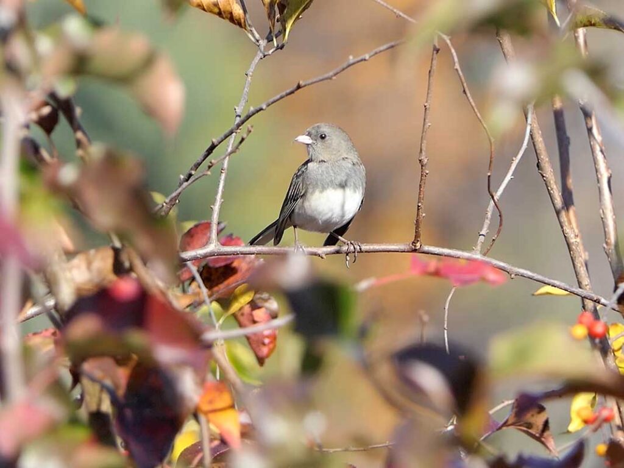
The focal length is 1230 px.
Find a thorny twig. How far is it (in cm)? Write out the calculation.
Location: (391, 249)
Edges: (182, 252), (606, 302)
Size in the image = √((606 - 182)² + (302 - 252)²) = 427 px
Physical size ≈ 42.6 cm
Depth = focal length × physical size / size in the image = 1230 × 42.6 / 427 = 122.7 cm
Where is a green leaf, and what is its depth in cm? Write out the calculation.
Location: (542, 353)
Edges: (489, 349), (595, 361)
Size in the image = √((595 - 489)² + (361 - 349)²) = 107 px
Physical size ≈ 7.1 cm
Depth = focal length × physical size / size in the image = 1230 × 7.1 / 107 = 81.6 cm
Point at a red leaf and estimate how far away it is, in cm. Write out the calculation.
Location: (459, 271)
Edges: (411, 265), (506, 276)
Size in the image = √((506 - 411)² + (276 - 265)²) = 96 px
Physical size ≈ 6.9 cm
Depth = focal length × physical size / size in the image = 1230 × 6.9 / 96 = 88.4 cm
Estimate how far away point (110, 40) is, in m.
0.840
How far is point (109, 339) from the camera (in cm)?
82.8
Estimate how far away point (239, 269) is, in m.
1.112
